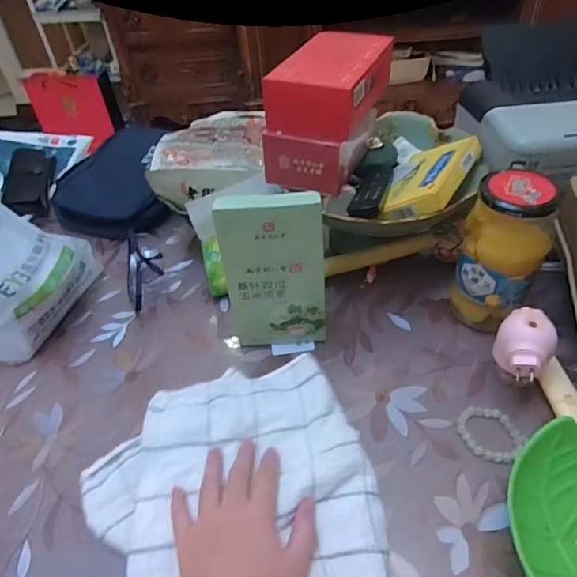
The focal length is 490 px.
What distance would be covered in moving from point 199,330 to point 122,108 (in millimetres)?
1766

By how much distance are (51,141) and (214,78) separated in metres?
1.058

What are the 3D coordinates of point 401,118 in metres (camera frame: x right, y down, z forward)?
(0.176, -0.266, 0.762)

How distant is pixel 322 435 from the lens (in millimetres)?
516

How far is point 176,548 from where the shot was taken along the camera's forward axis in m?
0.431

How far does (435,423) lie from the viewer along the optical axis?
1.736 ft

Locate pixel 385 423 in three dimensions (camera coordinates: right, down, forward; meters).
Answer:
(0.107, 0.149, 0.537)

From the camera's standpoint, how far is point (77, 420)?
56.5 centimetres

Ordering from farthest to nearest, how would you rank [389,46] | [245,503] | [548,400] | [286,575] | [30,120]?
[30,120] → [389,46] → [548,400] → [245,503] → [286,575]

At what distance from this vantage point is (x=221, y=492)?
45.7 cm

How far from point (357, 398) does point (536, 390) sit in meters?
0.201

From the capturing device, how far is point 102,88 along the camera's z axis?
2.043 metres

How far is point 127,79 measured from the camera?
194.3 cm

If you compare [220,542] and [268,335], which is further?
[268,335]

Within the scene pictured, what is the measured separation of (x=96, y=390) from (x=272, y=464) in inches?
9.63

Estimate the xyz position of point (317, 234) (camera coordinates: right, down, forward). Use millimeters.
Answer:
(30, -57, 511)

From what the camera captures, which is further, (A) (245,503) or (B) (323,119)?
(B) (323,119)

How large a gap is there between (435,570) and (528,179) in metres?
0.405

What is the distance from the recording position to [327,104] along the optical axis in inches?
21.55

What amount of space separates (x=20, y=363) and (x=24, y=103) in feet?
6.975

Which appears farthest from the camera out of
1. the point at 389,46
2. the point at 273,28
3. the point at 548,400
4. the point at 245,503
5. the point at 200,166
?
the point at 273,28

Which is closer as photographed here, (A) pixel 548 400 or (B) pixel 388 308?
(A) pixel 548 400

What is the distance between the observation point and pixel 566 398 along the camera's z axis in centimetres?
51.9
